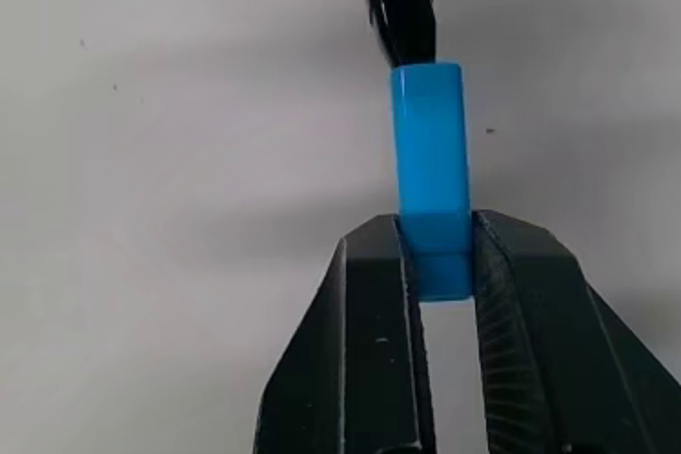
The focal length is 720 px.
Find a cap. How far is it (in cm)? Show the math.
Position in the image: (428, 159)
Edges: (425, 64), (441, 299)
Size in the image = √((441 - 425)² + (299 - 64)²) = 236 px
Real size ≈ 3.3 cm
Distance = focal length × real size / size in the image = 720 × 3.3 / 236 = 10.1 cm
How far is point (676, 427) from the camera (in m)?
0.06
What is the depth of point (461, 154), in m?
0.10
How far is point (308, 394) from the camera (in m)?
0.07
